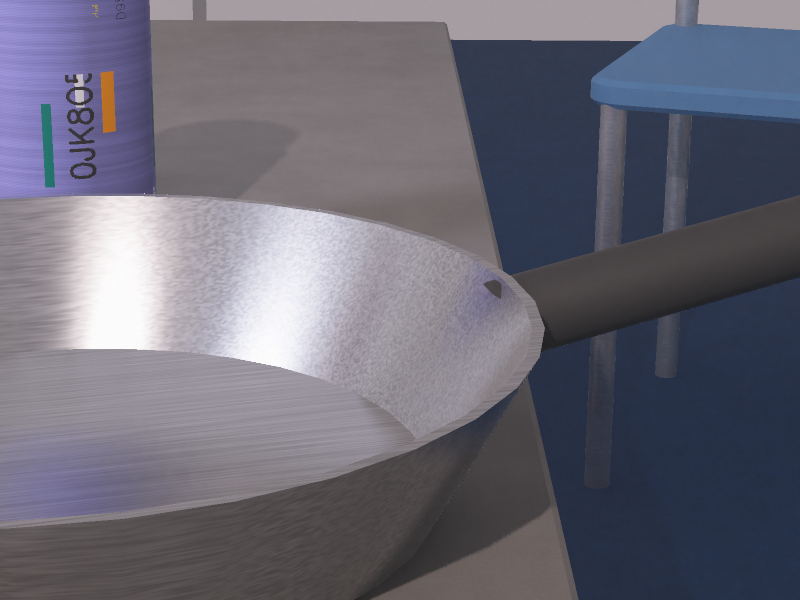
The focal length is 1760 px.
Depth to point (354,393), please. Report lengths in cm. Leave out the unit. 49.2
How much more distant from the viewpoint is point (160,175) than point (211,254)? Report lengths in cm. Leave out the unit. 22.6
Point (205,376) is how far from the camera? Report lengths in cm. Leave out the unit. 50.4
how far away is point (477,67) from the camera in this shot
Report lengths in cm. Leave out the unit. 443.8
